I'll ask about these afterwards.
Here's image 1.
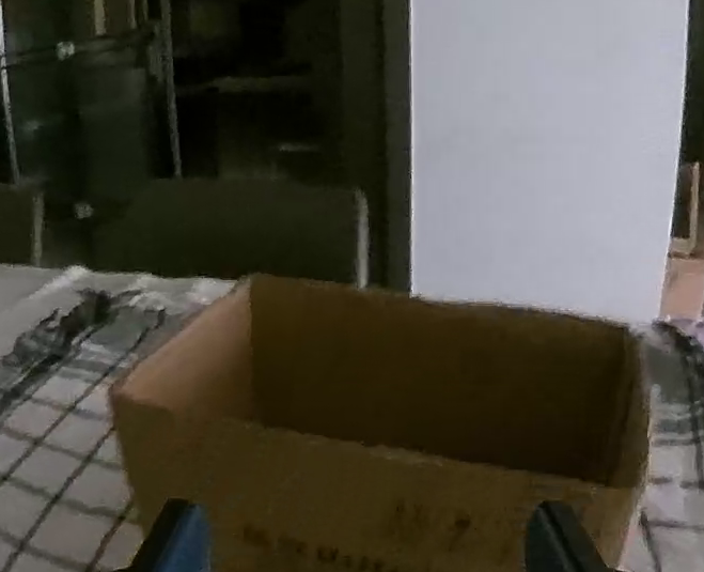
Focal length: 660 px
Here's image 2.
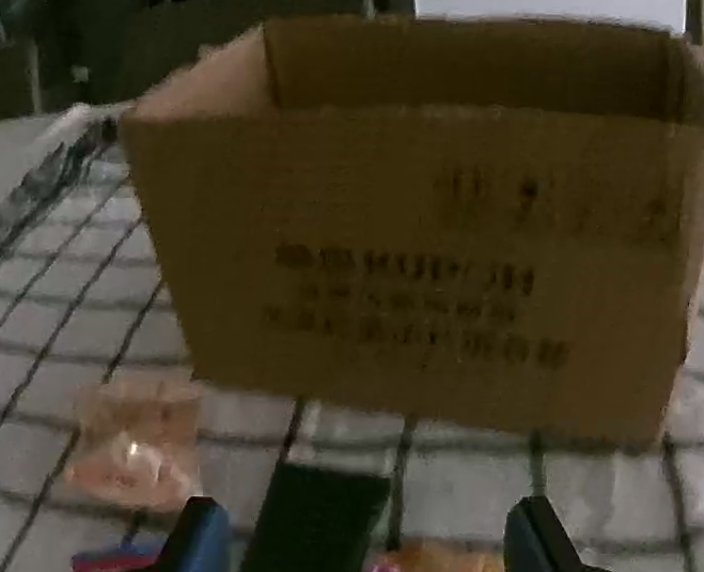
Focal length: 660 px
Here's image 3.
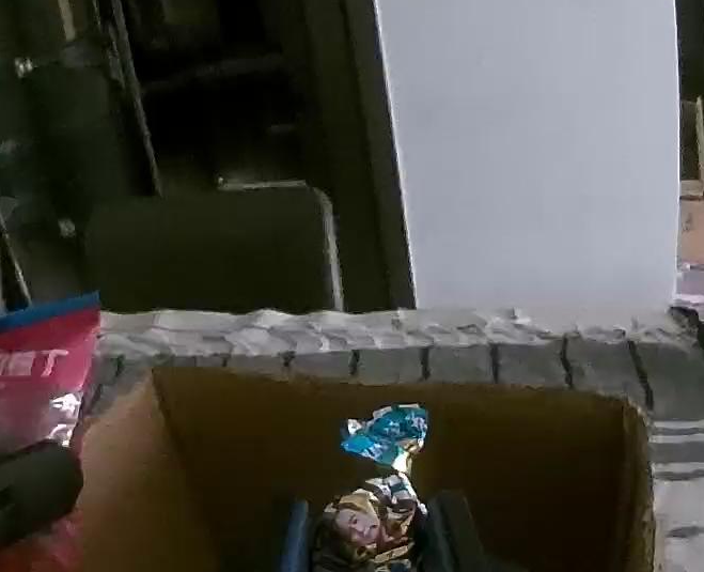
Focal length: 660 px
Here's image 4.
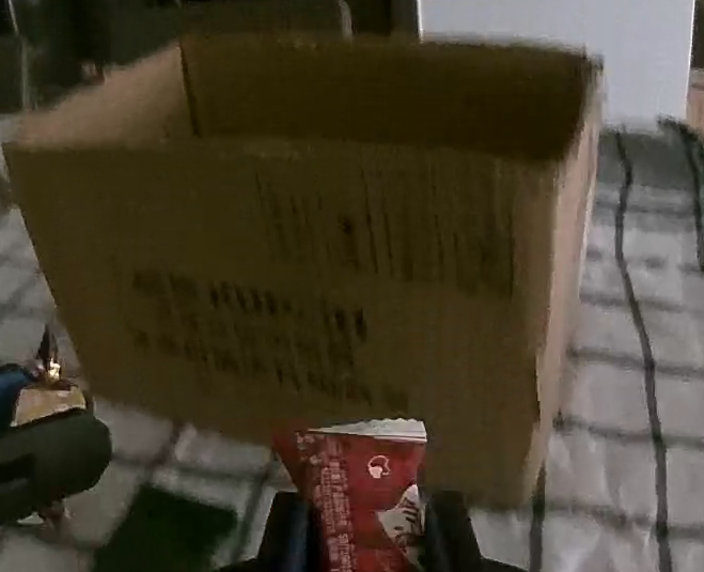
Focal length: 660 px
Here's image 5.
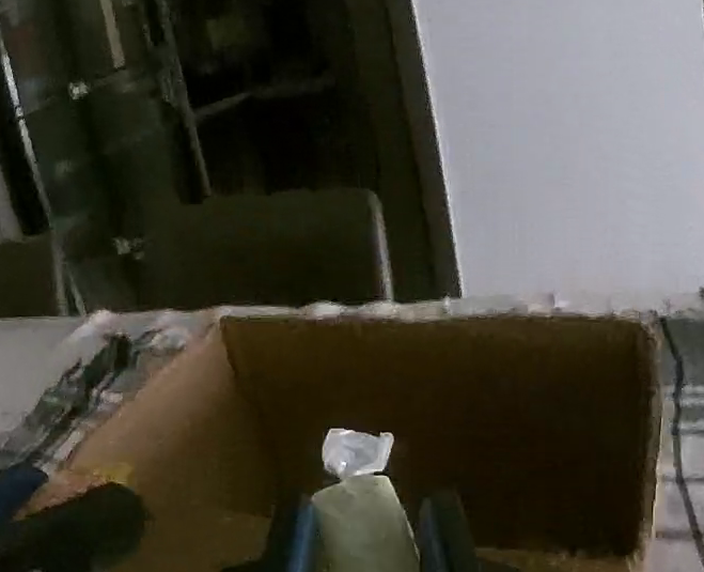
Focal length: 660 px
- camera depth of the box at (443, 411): 0.3 meters
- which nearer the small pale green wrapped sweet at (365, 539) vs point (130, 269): the small pale green wrapped sweet at (365, 539)
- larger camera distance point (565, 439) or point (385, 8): point (385, 8)
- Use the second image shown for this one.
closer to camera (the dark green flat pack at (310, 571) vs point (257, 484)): the dark green flat pack at (310, 571)
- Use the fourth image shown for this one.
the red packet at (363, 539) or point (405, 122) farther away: point (405, 122)
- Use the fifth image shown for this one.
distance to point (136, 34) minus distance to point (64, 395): 1.0 meters
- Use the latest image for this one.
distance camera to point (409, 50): 1.3 meters
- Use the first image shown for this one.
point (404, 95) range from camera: 1.4 meters
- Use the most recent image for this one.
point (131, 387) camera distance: 0.6 meters
